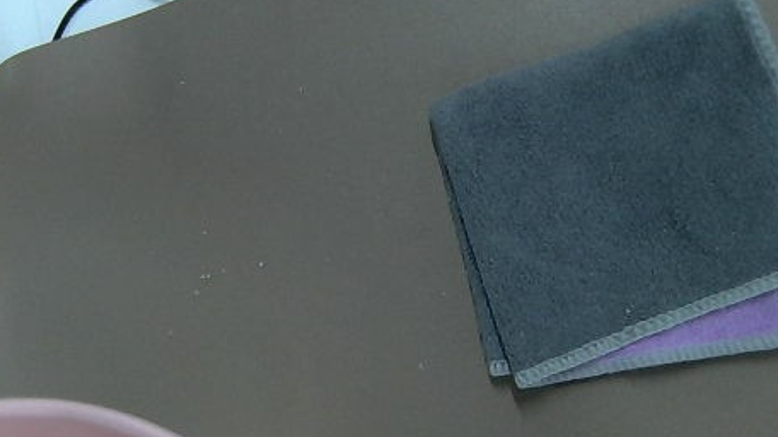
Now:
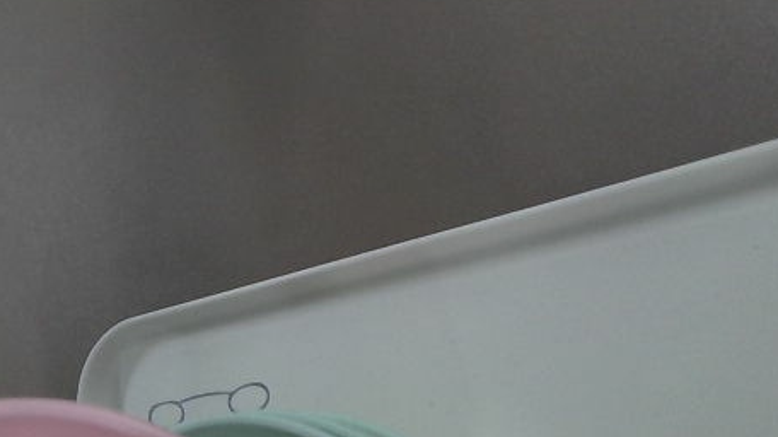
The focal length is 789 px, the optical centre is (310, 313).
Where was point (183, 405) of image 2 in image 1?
out of view
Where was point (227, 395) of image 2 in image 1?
out of view
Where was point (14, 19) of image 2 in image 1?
out of view
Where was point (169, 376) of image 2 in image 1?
out of view
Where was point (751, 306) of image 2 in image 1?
out of view
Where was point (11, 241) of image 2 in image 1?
out of view
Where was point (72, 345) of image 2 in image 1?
out of view
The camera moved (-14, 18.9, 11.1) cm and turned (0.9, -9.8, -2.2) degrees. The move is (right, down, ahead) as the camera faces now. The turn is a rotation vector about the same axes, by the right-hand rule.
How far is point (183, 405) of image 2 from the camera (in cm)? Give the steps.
Match in image 1: out of view, so can't triangulate
Depth ≈ 32.8 cm
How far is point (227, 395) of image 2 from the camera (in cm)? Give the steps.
Match in image 1: out of view, so can't triangulate
Depth ≈ 31.8 cm
